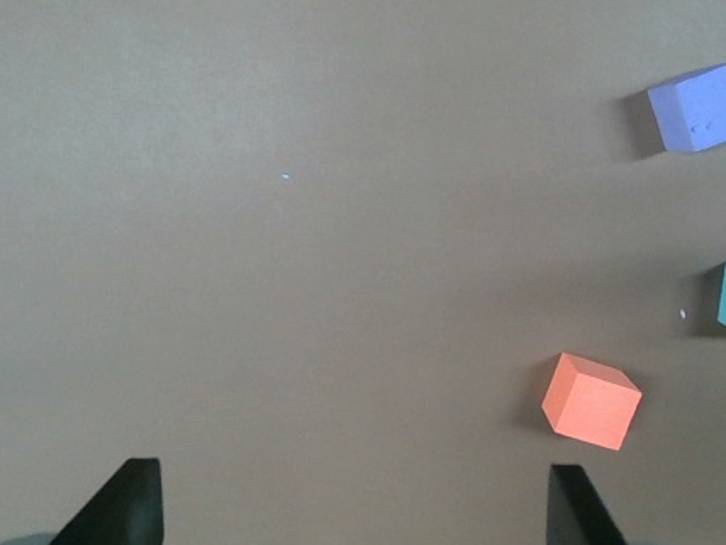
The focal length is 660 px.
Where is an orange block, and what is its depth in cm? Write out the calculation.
Position in the image: (589, 403)
Opposite edges: (548, 388), (631, 416)
Apparent span = sqrt((631 - 548)^2 + (416 - 388)^2) = 88 px
Physical span: about 7.9 cm
Depth = focal length * physical span / apparent span = 660 * 7.9 / 88 = 59.2 cm
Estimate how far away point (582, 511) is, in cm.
12.6
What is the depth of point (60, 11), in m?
0.595
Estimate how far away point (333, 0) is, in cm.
59.2
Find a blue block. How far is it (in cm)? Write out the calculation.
Position in the image: (706, 109)
Opposite edges: (694, 71), (718, 144)
Apparent span = sqrt((718 - 694)^2 + (144 - 71)^2) = 77 px
Physical span: about 6.4 cm
Depth = focal length * physical span / apparent span = 660 * 6.4 / 77 = 54.9 cm
